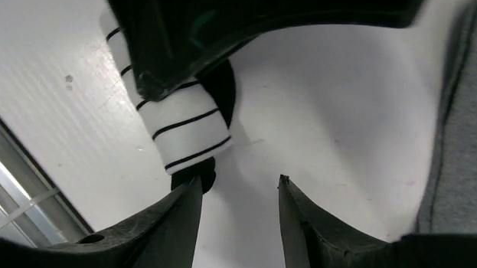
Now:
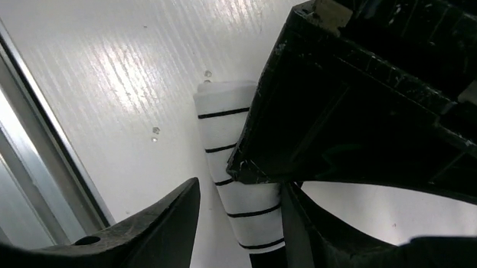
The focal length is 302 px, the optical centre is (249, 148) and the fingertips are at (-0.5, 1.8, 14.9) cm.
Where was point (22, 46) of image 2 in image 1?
out of view
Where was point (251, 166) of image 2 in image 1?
[149, 77]
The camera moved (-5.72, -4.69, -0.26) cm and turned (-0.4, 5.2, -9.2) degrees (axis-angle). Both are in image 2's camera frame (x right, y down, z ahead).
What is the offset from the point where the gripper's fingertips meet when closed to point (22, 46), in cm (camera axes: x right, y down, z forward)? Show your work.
In image 1: out of view, so can't triangulate
Estimated depth ≈ 15.3 cm
Right of the camera ≈ -11.7 cm
Down from the camera ≈ -5.3 cm
From the fingertips = (right, down, depth) - fingertips = (-11.7, -5.3, 15.3) - (-0.5, 1.8, 14.9) = (-11.2, -7.1, 0.4) cm
Between the fingers? no
